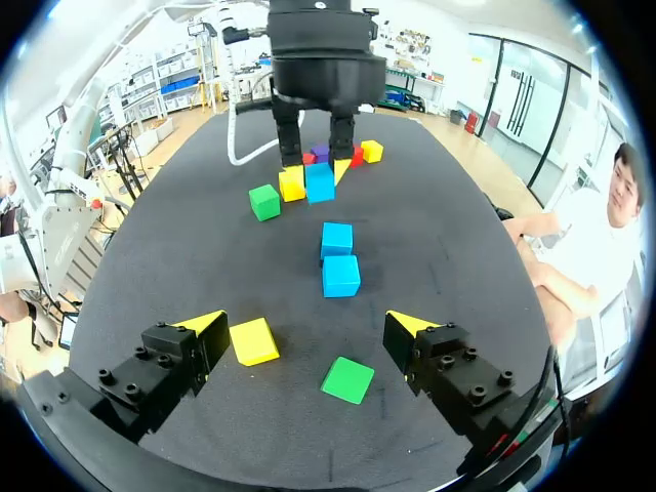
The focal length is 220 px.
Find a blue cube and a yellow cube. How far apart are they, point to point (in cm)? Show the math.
Blue cube: at (340, 274), depth ~ 18.9 cm
Yellow cube: at (251, 337), depth ~ 14.7 cm
Offset in the image plane ~ 8.3 cm
Depth offset = 18.9 - 14.7 = 4.2 cm
Total distance = sqrt(offset in the image plane**2 + depth offset**2) = sqrt(8.3**2 + 4.2**2) = 9.3 cm
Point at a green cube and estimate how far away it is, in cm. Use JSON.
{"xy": [346, 381], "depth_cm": 12.8}
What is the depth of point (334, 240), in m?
0.214
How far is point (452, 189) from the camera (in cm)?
33.8
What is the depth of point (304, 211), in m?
0.281
